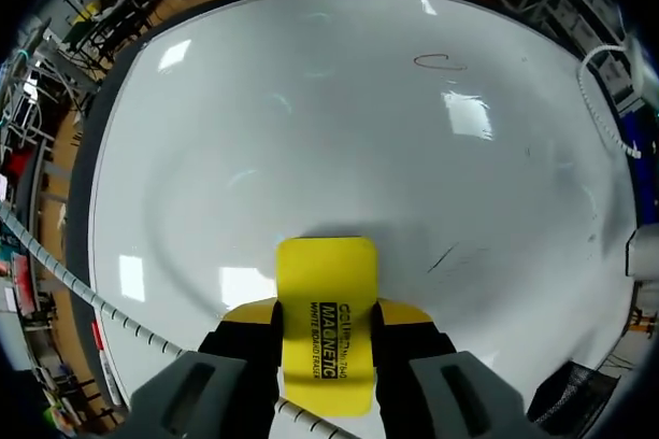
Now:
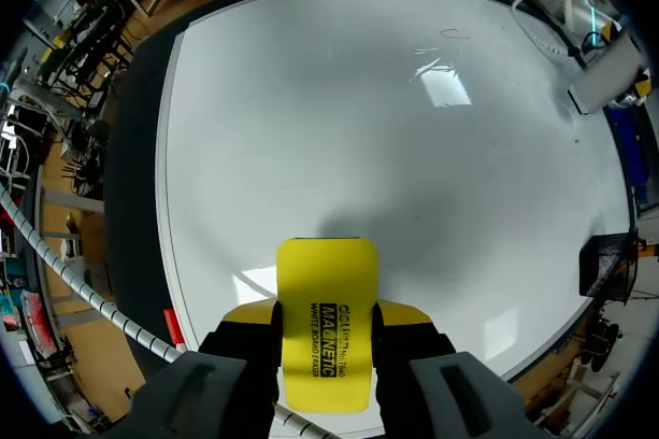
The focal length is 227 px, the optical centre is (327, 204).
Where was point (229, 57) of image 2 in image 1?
[154, 93]
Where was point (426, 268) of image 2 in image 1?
hidden
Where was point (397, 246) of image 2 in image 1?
hidden
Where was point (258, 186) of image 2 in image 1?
[138, 255]
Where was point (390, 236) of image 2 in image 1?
hidden
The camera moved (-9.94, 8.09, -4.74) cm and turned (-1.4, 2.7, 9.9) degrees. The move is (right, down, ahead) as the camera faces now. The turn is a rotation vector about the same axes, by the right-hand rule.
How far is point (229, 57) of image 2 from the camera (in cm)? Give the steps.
Same point in image 1: (154, 93)
Lens distortion: too large to triangulate
Depth by eye ≈ 20.4 cm
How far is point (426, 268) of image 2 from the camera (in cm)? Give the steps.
Same point in image 1: hidden, so can't triangulate
Depth by eye ≈ 16.4 cm
